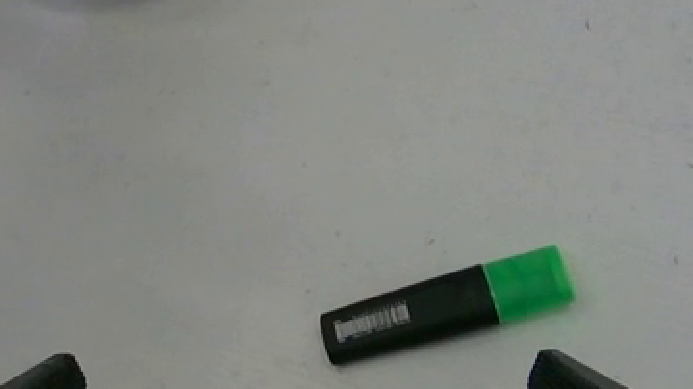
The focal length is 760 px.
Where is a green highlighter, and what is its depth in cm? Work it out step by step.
Location: (505, 291)
Edge pixels: (325, 337), (567, 274)
Size in the image = sqrt((567 - 325)^2 + (337 - 274)^2) = 250 px
Actual size: about 10.3 cm
Distance = focal length * actual size / size in the image = 760 * 10.3 / 250 = 31.3 cm
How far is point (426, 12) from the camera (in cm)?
39.8
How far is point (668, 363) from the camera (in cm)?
29.8
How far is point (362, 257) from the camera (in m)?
0.348
